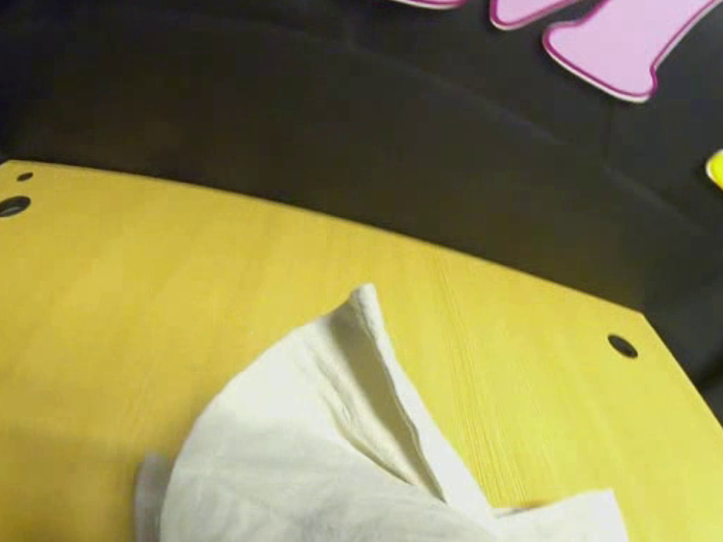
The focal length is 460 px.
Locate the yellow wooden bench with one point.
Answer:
(26,332)

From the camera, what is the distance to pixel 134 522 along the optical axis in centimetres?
20.5

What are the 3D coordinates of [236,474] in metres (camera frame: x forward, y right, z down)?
(0.162, -0.056, 0.086)

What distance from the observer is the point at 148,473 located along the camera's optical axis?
0.242m

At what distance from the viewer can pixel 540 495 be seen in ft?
1.041

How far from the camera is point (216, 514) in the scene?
0.495 feet

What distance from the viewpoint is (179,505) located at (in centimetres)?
15.8

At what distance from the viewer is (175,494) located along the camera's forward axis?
0.161 m

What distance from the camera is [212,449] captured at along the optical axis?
17.2cm

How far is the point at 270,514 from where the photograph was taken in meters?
0.144
